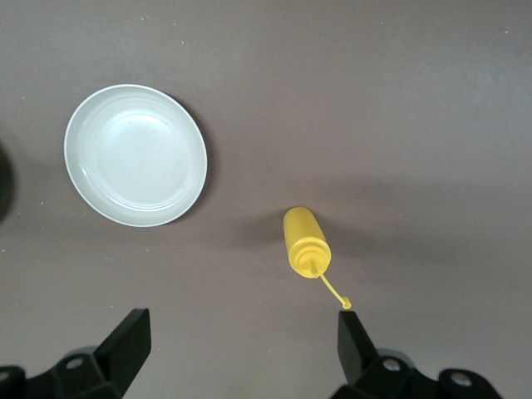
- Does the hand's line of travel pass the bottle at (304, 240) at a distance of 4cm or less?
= nope
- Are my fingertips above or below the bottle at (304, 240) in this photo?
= below
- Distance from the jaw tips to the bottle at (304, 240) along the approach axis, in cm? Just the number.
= 19.3
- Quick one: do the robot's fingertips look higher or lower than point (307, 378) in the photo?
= higher
